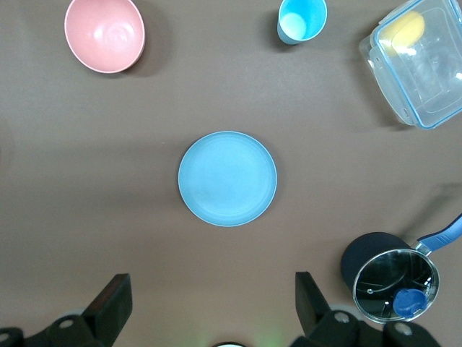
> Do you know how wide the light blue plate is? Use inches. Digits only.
8.1
